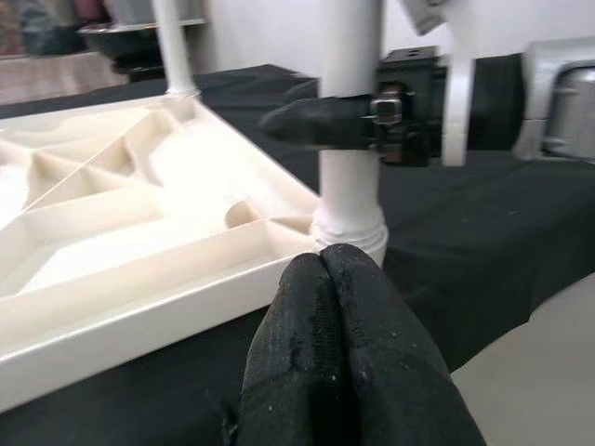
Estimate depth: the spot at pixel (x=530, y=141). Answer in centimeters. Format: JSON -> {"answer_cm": 18.3}
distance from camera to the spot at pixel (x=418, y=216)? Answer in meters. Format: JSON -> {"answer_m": 0.326}
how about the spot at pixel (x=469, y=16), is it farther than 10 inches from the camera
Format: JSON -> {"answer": false}
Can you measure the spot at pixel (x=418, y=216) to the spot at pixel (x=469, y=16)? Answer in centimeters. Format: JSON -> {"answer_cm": 18.1}
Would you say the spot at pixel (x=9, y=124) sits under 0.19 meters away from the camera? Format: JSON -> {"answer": false}
